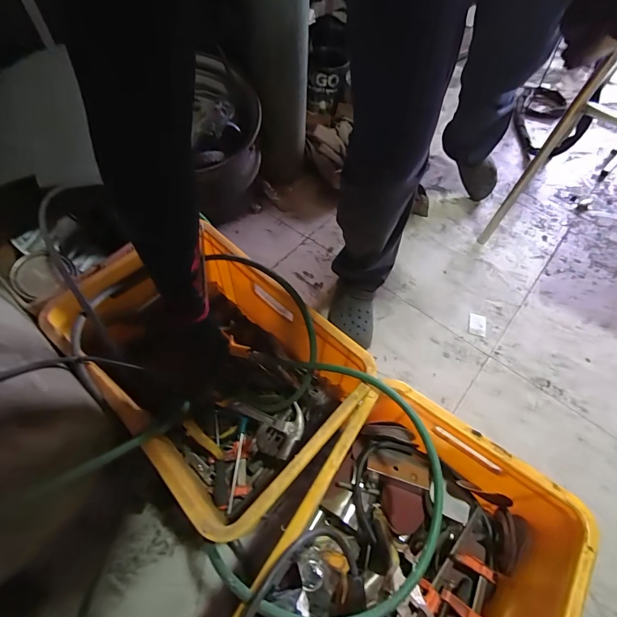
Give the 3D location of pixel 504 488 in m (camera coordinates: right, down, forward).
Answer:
(0.334, 0.307, 0.610)

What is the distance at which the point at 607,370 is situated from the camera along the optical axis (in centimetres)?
91.6

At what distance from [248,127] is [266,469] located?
2.699 feet

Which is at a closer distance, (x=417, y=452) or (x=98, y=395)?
(x=98, y=395)

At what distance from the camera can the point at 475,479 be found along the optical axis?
25.47 inches

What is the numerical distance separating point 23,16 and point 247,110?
0.955m

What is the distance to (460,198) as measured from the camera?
125.4 cm

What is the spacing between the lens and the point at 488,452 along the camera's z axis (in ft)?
1.806

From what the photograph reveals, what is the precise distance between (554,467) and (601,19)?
2.656ft

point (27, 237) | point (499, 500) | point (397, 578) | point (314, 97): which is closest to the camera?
point (397, 578)

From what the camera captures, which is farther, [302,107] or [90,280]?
[302,107]

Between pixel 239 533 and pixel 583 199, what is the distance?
150.5 cm

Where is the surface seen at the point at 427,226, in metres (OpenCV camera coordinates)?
(0.390, -0.269, 1.170)

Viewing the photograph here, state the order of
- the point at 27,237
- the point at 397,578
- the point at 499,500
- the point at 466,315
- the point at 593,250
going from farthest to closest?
the point at 593,250 → the point at 466,315 → the point at 27,237 → the point at 499,500 → the point at 397,578

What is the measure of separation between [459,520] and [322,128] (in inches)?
47.23

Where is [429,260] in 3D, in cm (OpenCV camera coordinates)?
(37.3, -14.7, 110.3)

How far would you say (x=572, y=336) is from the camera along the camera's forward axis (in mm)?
968

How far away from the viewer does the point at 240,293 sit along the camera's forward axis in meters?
0.871

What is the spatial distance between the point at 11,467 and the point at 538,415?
0.997 meters

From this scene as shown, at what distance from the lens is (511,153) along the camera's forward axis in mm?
1452

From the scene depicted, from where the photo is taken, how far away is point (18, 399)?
43.0cm

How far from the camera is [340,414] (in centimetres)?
55.9

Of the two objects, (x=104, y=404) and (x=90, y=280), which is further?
(x=90, y=280)
